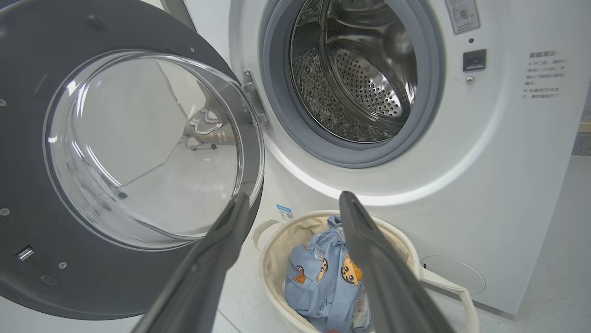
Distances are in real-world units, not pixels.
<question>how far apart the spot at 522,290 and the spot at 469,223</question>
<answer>The segment joining the spot at 522,290 and the spot at 469,223 has a length of 14.5cm.</answer>
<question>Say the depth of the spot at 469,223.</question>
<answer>In camera coordinates, the spot at 469,223 has a depth of 33.7cm.</answer>
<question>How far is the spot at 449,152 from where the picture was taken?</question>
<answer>From where the picture was taken, the spot at 449,152 is about 31.8cm away.</answer>
